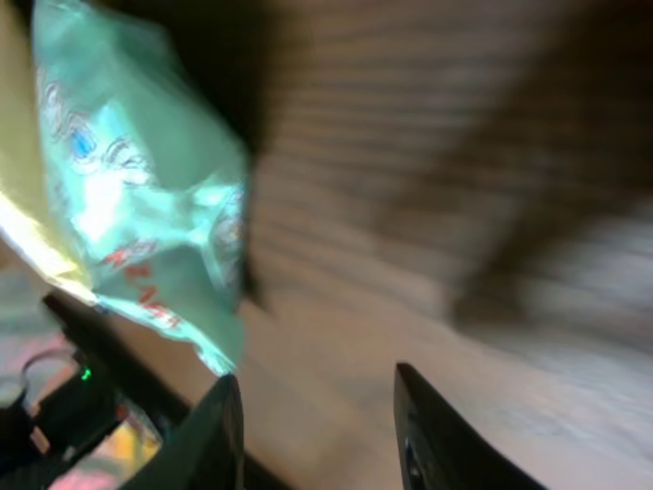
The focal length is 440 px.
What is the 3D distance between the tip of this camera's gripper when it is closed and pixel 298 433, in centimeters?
13.1

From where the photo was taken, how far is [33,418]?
0.404 m

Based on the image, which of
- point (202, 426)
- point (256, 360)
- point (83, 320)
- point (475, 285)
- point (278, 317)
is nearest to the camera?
point (202, 426)

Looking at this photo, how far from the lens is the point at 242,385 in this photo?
0.748 feet

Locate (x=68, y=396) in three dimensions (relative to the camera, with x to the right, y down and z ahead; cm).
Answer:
(-25.5, 15.0, 42.2)

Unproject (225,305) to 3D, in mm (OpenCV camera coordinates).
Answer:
(-33, 19, 141)

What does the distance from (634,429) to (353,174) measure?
7.1 cm

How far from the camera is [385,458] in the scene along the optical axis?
16.2cm

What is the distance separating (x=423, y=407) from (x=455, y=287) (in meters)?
0.029

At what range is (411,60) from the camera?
0.071 meters

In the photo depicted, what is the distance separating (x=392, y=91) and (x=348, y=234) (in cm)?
3.8

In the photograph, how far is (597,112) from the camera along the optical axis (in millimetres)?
59

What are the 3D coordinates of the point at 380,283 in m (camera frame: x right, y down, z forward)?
(0.013, 0.009, 0.108)

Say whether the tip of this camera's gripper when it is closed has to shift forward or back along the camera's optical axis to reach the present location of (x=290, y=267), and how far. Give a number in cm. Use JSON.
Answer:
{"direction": "forward", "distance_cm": 3.6}

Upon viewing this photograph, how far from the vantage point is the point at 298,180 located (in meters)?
0.106

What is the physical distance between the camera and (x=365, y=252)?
10.5 cm

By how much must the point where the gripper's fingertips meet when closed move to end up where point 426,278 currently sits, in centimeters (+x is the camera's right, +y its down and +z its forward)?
(2.6, -2.7, 0.2)

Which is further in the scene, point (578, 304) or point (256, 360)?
point (256, 360)

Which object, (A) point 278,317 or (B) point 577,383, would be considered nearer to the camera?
(B) point 577,383

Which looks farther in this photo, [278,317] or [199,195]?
[278,317]

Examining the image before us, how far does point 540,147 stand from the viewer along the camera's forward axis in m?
0.066

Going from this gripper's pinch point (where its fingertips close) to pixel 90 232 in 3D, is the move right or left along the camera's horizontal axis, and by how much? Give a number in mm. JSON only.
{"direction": "left", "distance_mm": 58}

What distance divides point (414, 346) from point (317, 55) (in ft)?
0.238

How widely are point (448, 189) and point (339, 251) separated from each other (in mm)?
38

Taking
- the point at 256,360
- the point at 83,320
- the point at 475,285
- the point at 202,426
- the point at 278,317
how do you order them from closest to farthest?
1. the point at 202,426
2. the point at 475,285
3. the point at 278,317
4. the point at 256,360
5. the point at 83,320

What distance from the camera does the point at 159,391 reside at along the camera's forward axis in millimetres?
387

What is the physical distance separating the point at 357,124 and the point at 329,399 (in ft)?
0.377
